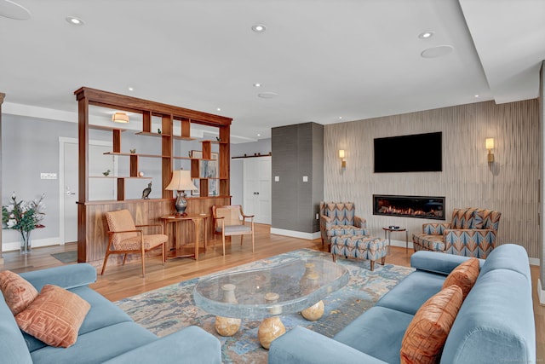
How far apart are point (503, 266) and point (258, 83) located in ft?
11.1

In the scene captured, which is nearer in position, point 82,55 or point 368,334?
point 368,334

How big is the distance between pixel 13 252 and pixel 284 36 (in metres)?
5.88

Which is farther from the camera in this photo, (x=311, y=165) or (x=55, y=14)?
(x=311, y=165)

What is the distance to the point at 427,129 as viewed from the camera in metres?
5.49

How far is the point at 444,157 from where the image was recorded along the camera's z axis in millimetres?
5305

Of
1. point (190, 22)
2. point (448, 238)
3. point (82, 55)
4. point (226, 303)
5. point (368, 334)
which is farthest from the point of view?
point (448, 238)

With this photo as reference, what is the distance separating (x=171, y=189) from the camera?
4.80 m

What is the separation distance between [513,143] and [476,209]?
1.15m

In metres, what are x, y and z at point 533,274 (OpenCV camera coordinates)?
(3.50, 1.24, 4.00)

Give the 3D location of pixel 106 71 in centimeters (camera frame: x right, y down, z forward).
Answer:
(-200, -134, 361)

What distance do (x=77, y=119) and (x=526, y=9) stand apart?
263 inches

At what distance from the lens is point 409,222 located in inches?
223

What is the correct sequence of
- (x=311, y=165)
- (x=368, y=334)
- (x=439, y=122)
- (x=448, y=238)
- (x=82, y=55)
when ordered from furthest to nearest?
(x=311, y=165)
(x=439, y=122)
(x=448, y=238)
(x=82, y=55)
(x=368, y=334)

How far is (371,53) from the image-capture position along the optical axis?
309 cm

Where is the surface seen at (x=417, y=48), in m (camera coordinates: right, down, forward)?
(1.45, -1.33, 2.97)

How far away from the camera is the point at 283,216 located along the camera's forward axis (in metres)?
6.96

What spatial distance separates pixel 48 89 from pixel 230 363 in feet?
14.7

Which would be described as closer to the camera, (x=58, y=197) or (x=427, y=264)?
(x=427, y=264)

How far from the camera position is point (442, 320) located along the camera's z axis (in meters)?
1.20

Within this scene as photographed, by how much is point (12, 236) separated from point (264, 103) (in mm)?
5074

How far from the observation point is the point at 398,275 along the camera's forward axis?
3881mm

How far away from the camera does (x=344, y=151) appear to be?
259 inches
